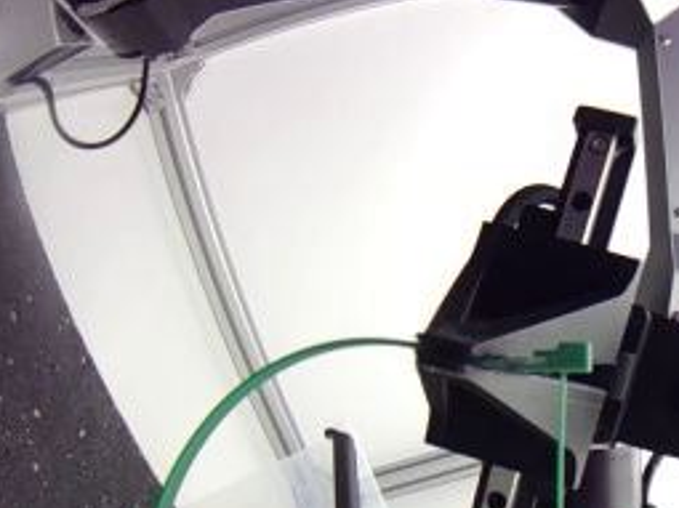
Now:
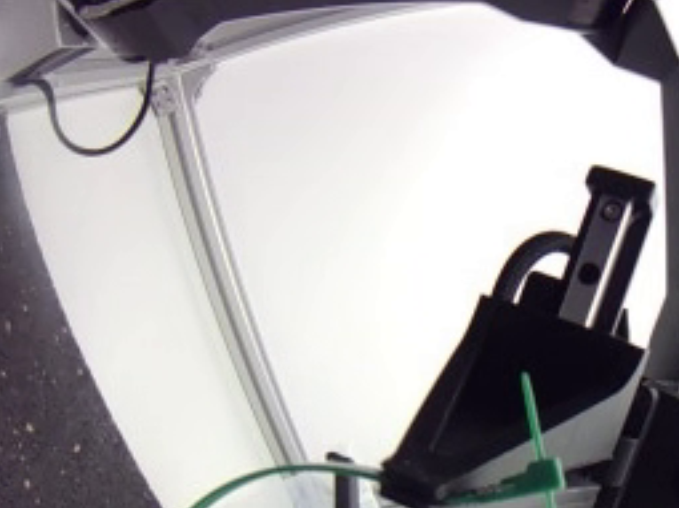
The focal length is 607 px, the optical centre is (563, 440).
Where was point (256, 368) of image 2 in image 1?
[252, 356]
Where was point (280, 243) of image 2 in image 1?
[272, 232]
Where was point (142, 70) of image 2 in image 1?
[136, 67]
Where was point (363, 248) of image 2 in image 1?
[354, 235]
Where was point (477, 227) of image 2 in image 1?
[465, 210]
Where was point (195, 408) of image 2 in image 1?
[194, 395]
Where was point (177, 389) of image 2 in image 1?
[176, 377]
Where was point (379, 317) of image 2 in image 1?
[371, 302]
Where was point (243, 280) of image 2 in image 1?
[237, 270]
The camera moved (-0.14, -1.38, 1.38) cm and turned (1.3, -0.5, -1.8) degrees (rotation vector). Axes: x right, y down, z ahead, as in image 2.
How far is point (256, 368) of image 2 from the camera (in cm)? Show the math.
Same point in image 1: (252, 356)
Lens distortion: too large to triangulate
Depth ≈ 74.0 cm
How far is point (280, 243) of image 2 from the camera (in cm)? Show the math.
Same point in image 1: (272, 232)
Lens distortion: too large to triangulate
Depth ≈ 68.8 cm
